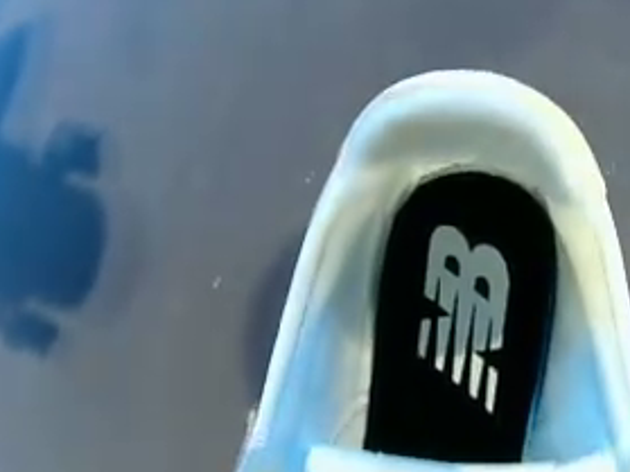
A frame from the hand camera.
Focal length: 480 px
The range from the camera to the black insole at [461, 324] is 14.6cm.
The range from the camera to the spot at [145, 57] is 26.2cm.
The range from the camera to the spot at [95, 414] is 23.6cm.
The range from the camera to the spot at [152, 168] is 24.5cm.
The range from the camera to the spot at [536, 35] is 19.9cm.
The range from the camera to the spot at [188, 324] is 22.4cm.
